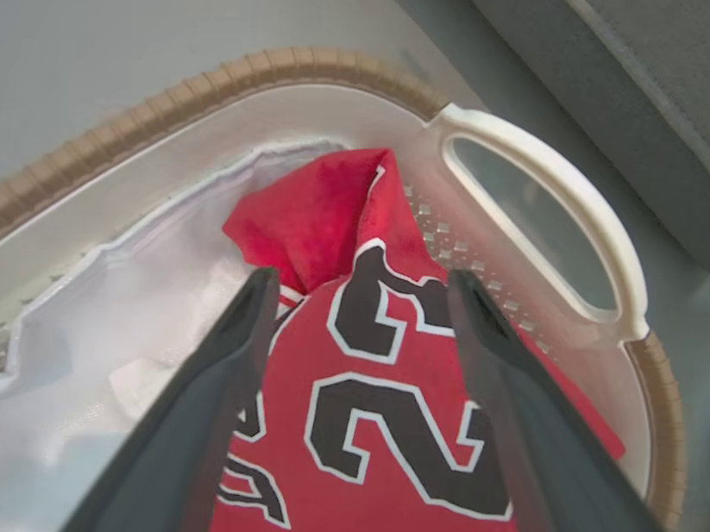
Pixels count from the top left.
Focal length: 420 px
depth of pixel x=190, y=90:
16.6 cm
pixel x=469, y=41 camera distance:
40.0 cm
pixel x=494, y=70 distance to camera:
40.3 cm
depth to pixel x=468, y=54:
39.8 cm
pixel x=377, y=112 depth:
18.4 cm
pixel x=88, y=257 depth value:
18.5 cm
